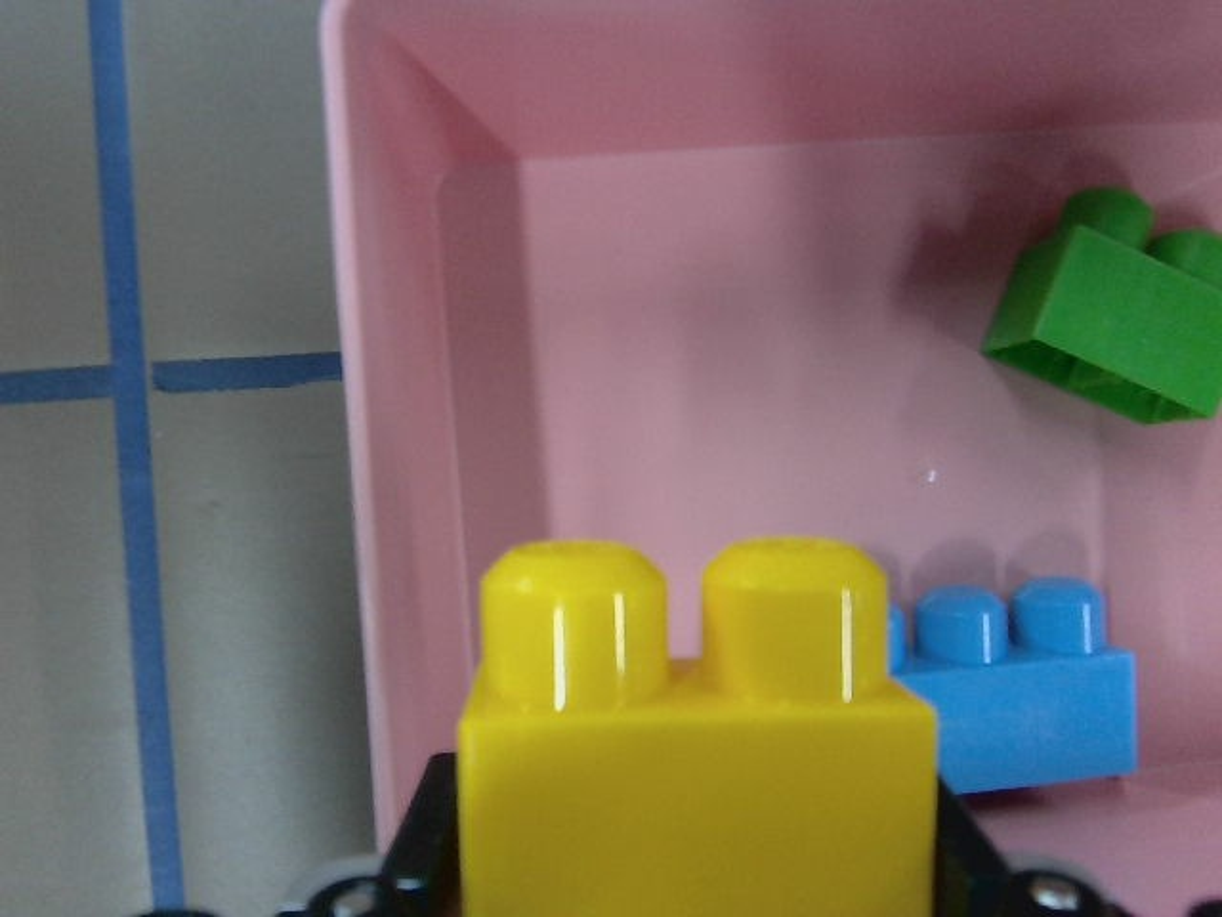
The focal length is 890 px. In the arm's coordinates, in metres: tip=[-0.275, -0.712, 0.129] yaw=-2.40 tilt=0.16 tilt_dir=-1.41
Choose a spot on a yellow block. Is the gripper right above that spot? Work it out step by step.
Yellow block: at (697, 767)
Going straight down, the gripper lands at: (684, 779)
Error right in the image ≈ -0.003 m
Error up in the image ≈ 0.013 m
Image right, in the arm's axes = (cos(yaw), sin(yaw)) = (cos(-2.40), sin(-2.40)) = (-0.737, -0.675)
Image up, in the arm's axes = (-sin(yaw), cos(yaw)) = (0.675, -0.737)
Move = error right × image right + error up × image up = -0.003 × (-0.737, -0.675) + 0.013 × (0.675, -0.737) = (0.011, -0.008) m
New position = tip + move = (-0.275, -0.712) + (0.011, -0.008) = (-0.264, -0.720) m
Length of the move = √(0.011² + (-0.008)²) = 0.014 m
Lined up (within 0.02 m)? 0.014 < 0.02, so yes
